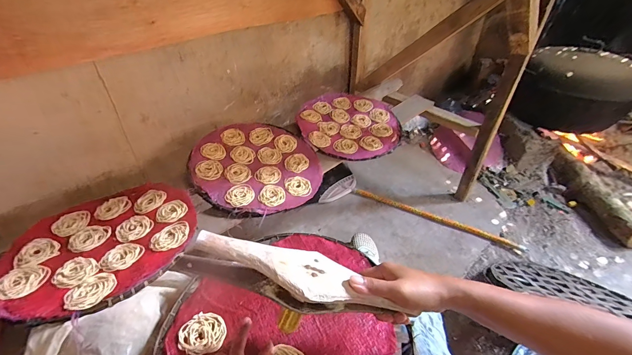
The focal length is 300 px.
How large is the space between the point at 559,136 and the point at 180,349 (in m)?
1.642

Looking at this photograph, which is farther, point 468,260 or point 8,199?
point 468,260

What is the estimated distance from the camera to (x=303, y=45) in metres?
1.137

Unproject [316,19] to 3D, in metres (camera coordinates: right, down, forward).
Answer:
(0.001, -0.592, 1.116)

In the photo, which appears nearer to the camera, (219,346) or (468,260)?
(219,346)

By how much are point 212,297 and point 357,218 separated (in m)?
0.736

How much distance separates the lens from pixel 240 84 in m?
1.067

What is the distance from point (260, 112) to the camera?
1.170 m

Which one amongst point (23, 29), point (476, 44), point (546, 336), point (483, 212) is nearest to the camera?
point (546, 336)

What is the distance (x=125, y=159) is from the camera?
3.065 feet

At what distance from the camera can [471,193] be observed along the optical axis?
1248 millimetres

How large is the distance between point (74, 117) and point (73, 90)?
2.89 inches

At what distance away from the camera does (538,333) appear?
0.329m

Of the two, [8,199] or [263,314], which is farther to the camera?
[8,199]

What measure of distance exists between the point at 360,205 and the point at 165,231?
778 mm

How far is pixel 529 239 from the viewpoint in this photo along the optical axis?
1105 mm

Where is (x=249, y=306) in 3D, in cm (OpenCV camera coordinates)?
(-11.6, 22.3, 51.5)

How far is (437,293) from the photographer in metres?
0.358

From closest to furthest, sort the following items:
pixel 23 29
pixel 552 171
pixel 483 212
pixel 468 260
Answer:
1. pixel 23 29
2. pixel 468 260
3. pixel 483 212
4. pixel 552 171

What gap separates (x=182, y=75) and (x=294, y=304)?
2.694ft

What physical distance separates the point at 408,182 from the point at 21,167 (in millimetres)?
1304

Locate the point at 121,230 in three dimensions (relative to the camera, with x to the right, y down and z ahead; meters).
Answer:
(-0.412, 0.111, 0.630)

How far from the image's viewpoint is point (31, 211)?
2.765 ft
